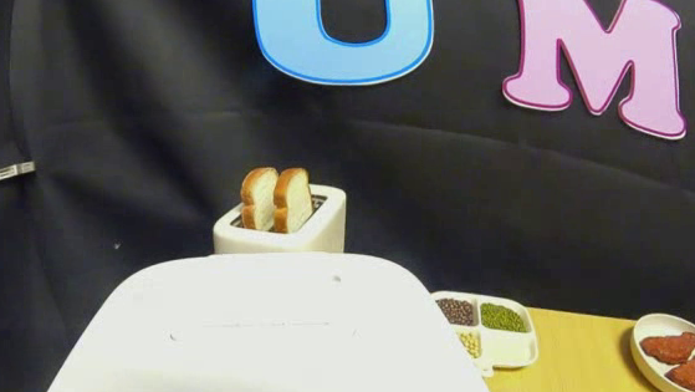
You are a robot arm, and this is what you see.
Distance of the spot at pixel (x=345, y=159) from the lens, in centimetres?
63.4 centimetres
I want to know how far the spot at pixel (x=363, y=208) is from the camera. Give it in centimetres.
65.3 centimetres
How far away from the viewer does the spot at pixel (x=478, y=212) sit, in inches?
24.7 inches
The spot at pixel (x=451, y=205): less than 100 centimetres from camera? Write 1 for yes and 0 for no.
1
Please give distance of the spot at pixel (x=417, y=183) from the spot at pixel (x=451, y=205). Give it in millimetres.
69 millimetres
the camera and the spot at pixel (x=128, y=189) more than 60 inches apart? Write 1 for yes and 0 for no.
0
